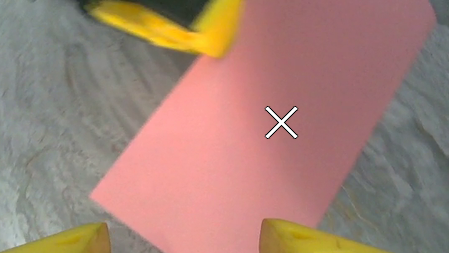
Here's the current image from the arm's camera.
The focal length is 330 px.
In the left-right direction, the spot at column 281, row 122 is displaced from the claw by 2 in right.
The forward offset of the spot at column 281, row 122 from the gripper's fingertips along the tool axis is 3 in.
